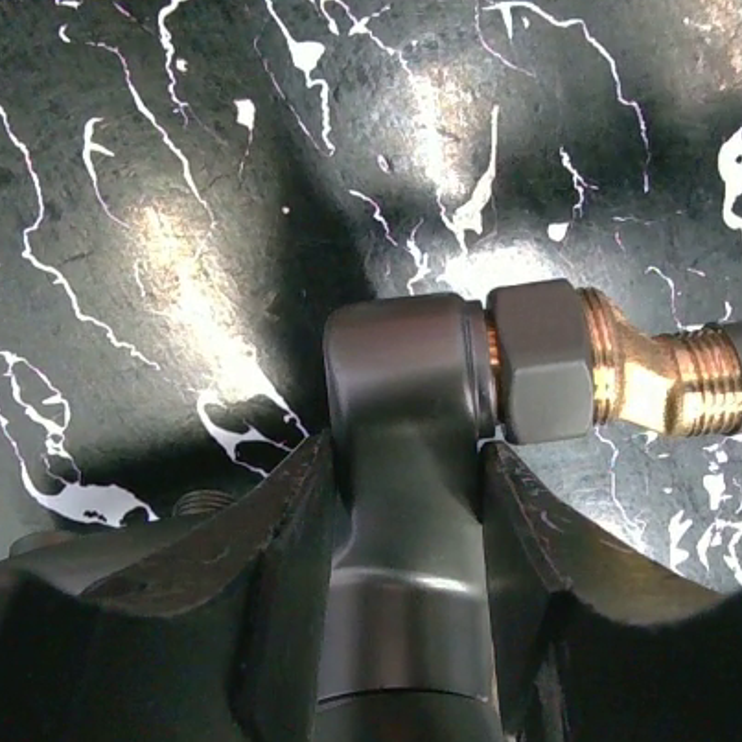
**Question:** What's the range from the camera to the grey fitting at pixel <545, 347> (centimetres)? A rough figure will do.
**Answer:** ~12 cm.

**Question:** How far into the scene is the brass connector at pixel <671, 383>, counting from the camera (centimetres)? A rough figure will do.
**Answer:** ~12 cm.

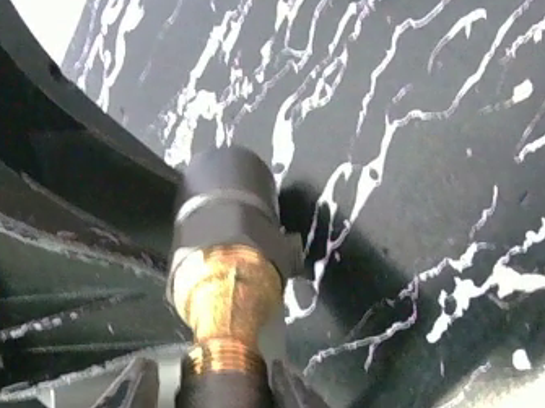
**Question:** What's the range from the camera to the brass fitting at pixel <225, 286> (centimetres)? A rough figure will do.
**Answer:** ~14 cm.

